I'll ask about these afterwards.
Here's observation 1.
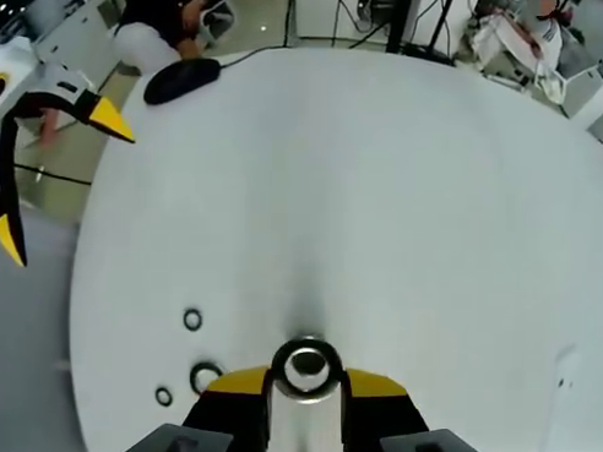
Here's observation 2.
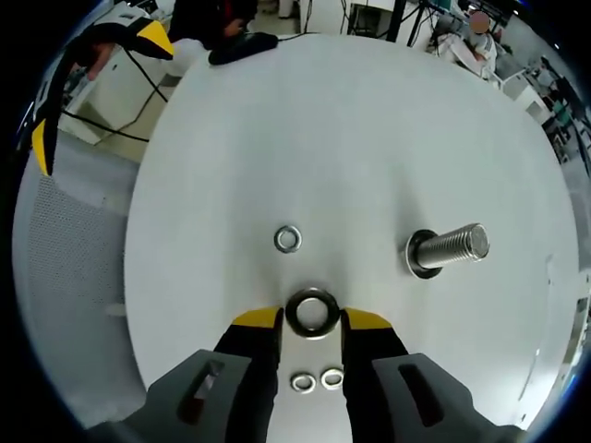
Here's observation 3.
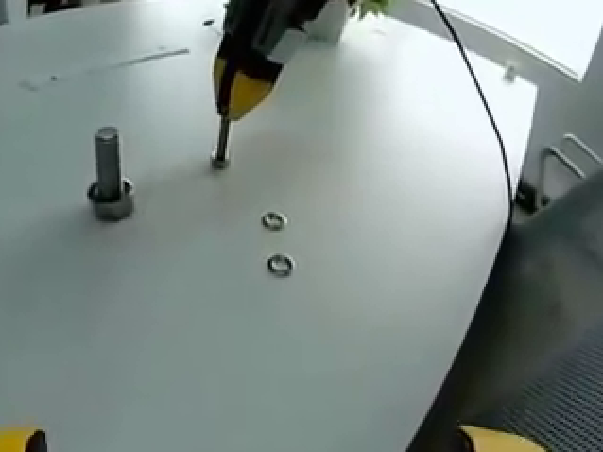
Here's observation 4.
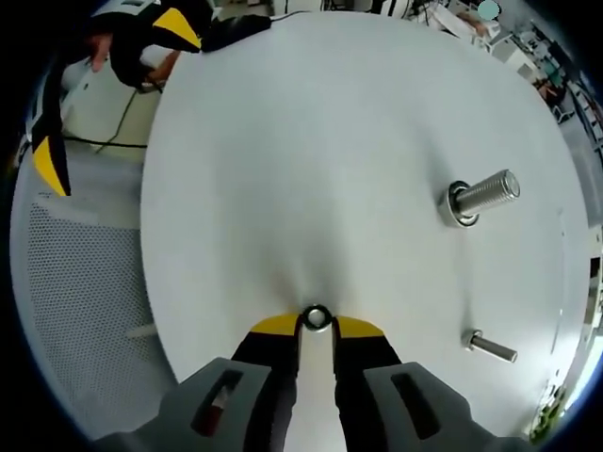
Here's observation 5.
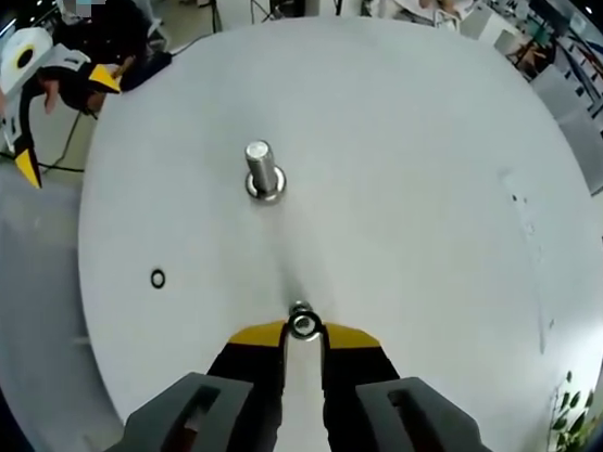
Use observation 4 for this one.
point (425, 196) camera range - 131mm
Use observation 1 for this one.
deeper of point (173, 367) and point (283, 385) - point (173, 367)
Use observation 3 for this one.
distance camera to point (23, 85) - 436mm
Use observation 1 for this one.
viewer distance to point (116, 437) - 145mm
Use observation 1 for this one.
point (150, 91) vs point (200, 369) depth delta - 90mm
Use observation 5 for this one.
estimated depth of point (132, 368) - 158mm
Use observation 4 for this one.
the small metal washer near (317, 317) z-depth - 119mm
